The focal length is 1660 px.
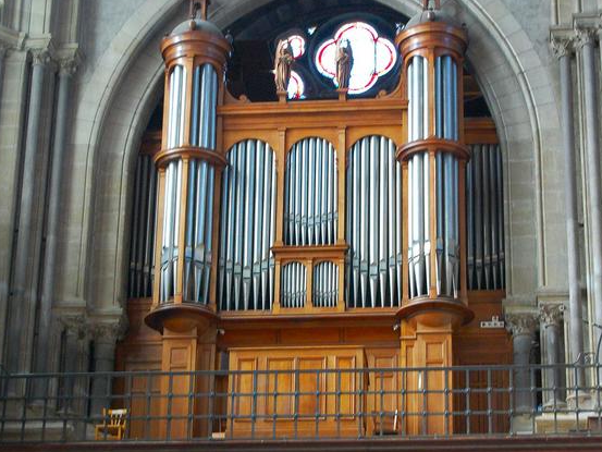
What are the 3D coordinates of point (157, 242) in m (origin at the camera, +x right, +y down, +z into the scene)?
(-1.92, 0.22, 22.14)

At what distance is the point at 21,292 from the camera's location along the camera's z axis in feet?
70.2

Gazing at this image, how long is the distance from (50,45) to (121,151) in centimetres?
181

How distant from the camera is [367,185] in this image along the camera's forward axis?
73.9ft

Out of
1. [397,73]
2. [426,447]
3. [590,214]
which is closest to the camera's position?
[426,447]

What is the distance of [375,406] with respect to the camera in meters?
20.5

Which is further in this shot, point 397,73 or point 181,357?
point 397,73

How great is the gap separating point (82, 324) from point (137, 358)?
1.15 meters

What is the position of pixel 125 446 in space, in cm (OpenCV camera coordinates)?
(-191, 240, 1805)

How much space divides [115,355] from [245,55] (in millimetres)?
6095

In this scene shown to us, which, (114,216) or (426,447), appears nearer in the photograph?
(426,447)

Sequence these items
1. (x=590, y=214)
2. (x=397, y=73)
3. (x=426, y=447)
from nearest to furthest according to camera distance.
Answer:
(x=426, y=447) < (x=590, y=214) < (x=397, y=73)

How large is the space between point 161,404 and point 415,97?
213 inches

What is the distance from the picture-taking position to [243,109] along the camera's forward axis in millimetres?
23180

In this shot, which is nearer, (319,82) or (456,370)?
(456,370)

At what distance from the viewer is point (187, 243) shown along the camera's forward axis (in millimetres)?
21816

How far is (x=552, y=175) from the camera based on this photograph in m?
22.2

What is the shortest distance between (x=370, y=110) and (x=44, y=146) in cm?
453

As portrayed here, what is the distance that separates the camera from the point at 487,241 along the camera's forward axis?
74.7 ft

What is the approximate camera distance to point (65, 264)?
22.3 metres

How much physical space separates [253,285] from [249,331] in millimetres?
613

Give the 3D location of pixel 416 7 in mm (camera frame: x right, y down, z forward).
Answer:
(1660, -3148, 23841)

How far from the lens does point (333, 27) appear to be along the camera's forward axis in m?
25.8
